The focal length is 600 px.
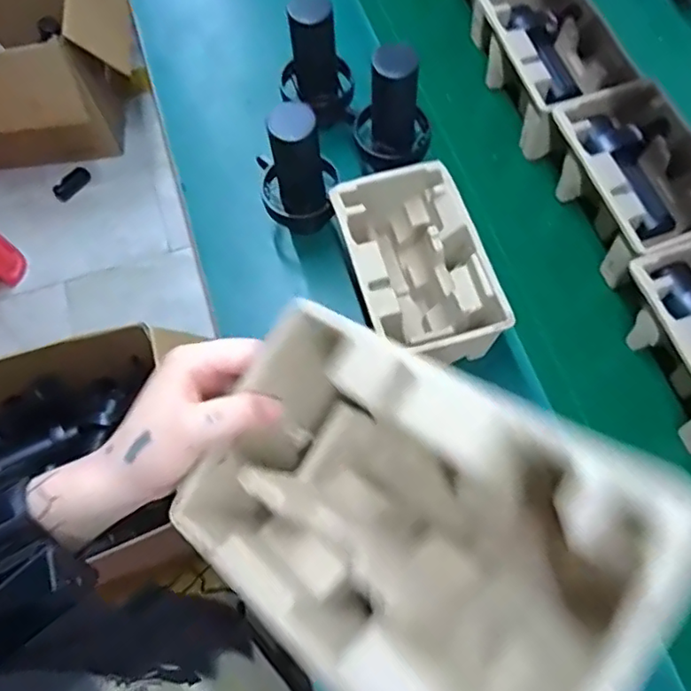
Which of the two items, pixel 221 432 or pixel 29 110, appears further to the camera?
pixel 29 110

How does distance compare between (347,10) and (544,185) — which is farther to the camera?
(347,10)

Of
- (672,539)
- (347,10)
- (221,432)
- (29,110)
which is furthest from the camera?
(29,110)

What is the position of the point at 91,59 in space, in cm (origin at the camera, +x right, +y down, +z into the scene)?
(-66.2, -74.6, 160.7)

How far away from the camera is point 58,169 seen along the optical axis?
1763 mm

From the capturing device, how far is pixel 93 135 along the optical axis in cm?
162.9

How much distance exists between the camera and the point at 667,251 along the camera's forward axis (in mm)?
654

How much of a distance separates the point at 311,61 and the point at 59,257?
1.227 meters

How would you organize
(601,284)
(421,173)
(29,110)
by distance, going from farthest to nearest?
(29,110)
(601,284)
(421,173)

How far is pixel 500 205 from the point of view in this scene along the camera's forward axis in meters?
0.879

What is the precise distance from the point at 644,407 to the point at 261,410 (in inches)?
22.44

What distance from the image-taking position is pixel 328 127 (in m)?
0.832

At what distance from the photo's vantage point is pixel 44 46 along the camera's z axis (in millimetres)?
1417

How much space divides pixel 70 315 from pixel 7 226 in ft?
1.040

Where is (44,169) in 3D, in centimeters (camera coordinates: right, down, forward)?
(-86.1, -50.3, 175.8)

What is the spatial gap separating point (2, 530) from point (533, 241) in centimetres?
72.7

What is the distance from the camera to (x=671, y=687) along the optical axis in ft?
2.055

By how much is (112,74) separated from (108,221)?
0.392 metres

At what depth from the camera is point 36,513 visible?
1.090ft

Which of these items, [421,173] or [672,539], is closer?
[672,539]

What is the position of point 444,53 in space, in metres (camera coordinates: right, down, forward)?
(0.164, -0.482, 0.999)

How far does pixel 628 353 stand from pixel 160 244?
129.9cm

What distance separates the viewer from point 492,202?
34.93 inches
